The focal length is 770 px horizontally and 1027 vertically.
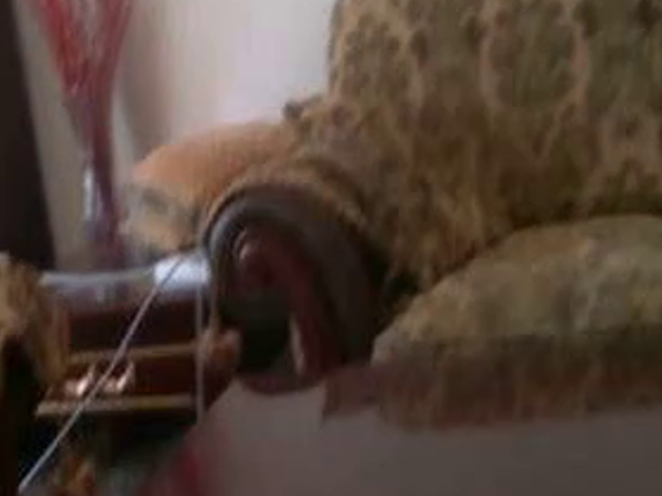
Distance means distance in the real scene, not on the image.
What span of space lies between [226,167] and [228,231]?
44.1 centimetres

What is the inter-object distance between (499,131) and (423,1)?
0.986ft

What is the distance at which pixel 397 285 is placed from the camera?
4.812ft

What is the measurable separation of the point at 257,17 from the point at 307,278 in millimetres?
1058

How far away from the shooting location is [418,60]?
6.261 ft

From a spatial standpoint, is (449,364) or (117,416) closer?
(449,364)

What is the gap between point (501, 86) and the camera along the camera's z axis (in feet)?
6.08

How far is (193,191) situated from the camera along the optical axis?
1.82m

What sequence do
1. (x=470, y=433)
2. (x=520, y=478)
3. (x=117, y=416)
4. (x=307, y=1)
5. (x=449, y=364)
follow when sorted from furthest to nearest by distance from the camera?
(x=307, y=1)
(x=117, y=416)
(x=449, y=364)
(x=470, y=433)
(x=520, y=478)

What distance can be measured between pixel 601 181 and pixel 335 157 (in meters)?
0.60

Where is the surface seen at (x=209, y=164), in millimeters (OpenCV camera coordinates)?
(-301, -154, 1899)

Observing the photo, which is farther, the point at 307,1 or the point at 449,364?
the point at 307,1

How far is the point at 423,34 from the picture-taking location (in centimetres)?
191.2

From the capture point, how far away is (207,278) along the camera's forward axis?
1.54m

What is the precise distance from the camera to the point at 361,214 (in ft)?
4.89

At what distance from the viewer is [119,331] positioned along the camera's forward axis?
1.62 m

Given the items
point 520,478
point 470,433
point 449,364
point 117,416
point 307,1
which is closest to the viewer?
point 520,478

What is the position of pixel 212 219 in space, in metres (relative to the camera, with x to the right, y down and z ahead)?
(-0.231, -0.042, 1.484)

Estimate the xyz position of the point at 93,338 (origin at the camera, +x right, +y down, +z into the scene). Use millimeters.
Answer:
(-523, 148, 1643)

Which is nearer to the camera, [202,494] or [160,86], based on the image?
[202,494]

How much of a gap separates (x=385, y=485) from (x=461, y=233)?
93.2 centimetres

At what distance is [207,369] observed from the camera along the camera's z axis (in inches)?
59.81

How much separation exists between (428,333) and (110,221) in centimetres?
132.9
